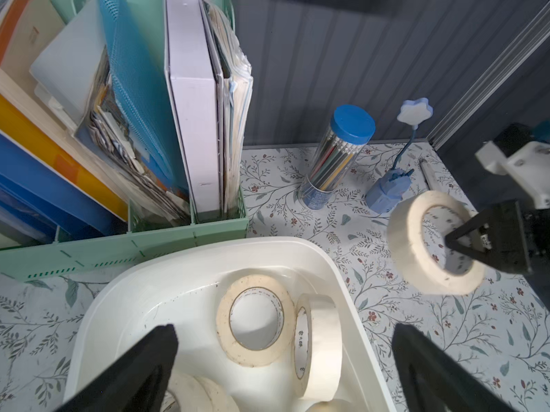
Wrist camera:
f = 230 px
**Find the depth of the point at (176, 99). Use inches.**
9.0

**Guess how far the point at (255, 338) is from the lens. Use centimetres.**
35.7

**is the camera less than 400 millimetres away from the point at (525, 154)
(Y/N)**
Y

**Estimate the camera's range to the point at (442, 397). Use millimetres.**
66

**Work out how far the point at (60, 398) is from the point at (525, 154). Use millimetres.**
598

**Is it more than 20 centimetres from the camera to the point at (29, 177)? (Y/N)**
Y

